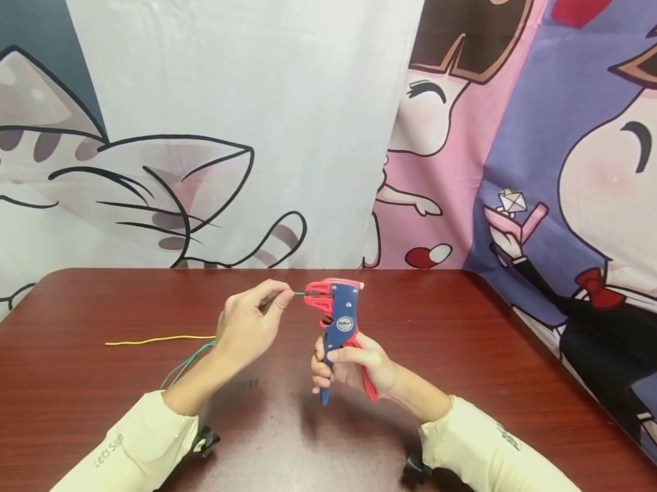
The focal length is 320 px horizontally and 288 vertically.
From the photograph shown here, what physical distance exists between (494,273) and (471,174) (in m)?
0.269

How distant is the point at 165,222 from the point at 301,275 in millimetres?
325

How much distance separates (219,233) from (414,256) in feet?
1.524

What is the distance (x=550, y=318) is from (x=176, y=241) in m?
0.753

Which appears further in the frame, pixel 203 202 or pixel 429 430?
pixel 203 202

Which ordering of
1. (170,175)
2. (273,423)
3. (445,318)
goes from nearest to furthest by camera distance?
(273,423), (170,175), (445,318)

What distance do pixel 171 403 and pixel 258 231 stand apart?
419 mm

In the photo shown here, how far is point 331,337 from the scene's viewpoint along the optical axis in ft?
1.305

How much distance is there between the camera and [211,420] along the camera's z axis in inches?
16.91

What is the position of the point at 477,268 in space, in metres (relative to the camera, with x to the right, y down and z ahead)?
(0.372, 0.062, 0.836)

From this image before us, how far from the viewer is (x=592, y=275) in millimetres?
496

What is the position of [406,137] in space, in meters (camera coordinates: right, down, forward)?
(0.143, -0.223, 0.602)

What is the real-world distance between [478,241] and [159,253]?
716 mm

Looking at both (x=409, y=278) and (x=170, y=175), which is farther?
(x=409, y=278)

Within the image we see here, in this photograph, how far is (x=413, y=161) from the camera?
64.7 cm

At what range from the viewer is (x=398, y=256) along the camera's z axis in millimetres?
788

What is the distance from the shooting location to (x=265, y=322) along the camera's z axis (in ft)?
1.229

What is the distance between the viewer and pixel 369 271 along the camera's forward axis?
80.2 cm

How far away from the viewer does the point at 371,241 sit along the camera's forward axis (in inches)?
29.45

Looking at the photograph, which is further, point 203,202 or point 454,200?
point 454,200

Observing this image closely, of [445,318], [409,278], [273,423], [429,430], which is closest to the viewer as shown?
[429,430]

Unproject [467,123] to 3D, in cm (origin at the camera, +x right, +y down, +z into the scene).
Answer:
(26.0, -25.6, 62.5)

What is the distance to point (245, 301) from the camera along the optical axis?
1.202ft
